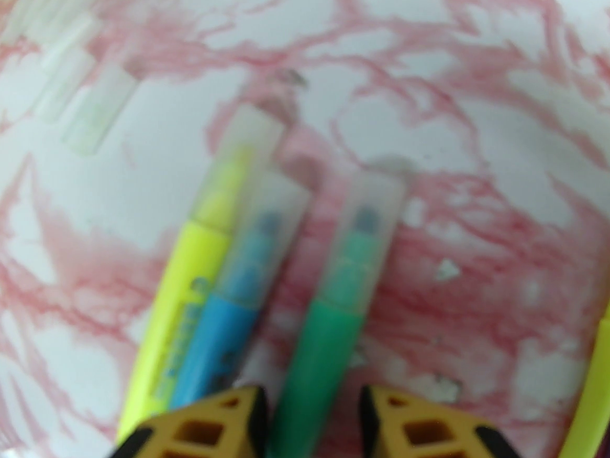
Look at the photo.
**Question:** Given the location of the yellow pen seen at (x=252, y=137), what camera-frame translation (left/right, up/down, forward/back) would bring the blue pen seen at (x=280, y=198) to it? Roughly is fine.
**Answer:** 1 cm left, 2 cm up, 0 cm forward

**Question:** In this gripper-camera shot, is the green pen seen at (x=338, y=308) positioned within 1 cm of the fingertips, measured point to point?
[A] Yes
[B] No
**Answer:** B

